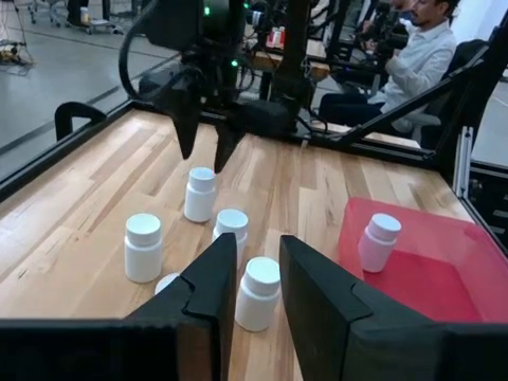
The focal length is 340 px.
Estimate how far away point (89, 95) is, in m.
3.123
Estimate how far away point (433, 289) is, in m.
0.441
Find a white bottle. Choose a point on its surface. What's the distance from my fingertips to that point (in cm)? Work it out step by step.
Where the fingertips would meet: pixel (262, 253), depth ≈ 11.0 cm
White bottle: pixel (260, 282), depth ≈ 31.5 cm
Ahead = object depth − fingertip depth = 31.5 − 11.0 = 20.5 cm
Right of the fingertips ≈ 1.7 cm
Down from the fingertips ≈ 6.3 cm
Total distance = √(ahead² + right² + down²) = √(20.5² + 1.7² + 6.3²) = 21.5 cm
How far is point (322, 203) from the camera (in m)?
0.583
